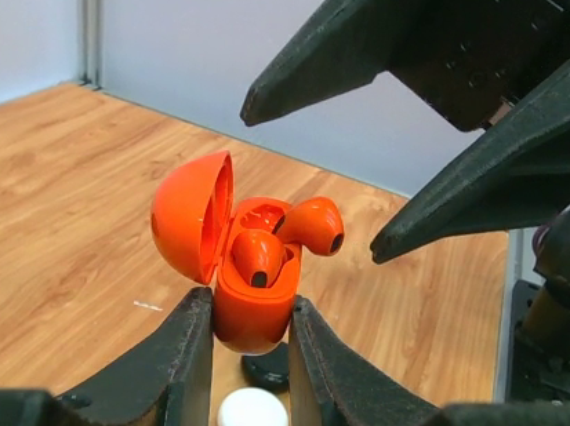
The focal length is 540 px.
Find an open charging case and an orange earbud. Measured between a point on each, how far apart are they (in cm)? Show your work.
Open charging case: at (247, 295), depth ≈ 12.5 cm
Orange earbud: at (311, 222), depth ≈ 13.3 cm
Gap across the image ≈ 2.3 cm
Depth gap = 13.3 − 12.5 = 0.8 cm
Distance = √(gap across the image² + depth gap²) = √(2.3² + 0.8²) = 2.4 cm
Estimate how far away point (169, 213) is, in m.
0.13
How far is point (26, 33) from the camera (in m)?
0.81
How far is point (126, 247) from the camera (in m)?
0.54
